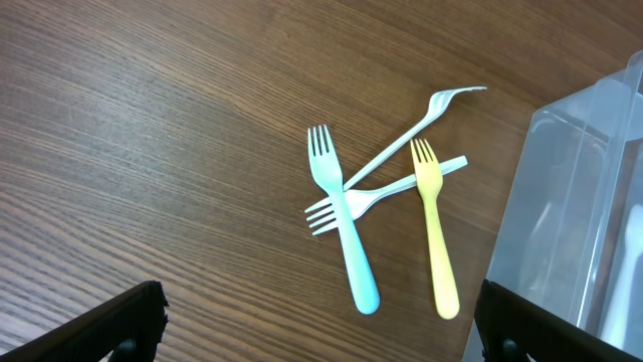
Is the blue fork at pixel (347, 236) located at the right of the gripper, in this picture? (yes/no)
Yes.
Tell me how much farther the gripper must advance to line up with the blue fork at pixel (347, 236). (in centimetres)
15 cm.
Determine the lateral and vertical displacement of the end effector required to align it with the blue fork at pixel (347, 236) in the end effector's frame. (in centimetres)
2 cm to the right, 8 cm down.
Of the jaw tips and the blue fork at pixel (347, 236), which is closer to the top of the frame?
The blue fork at pixel (347, 236).
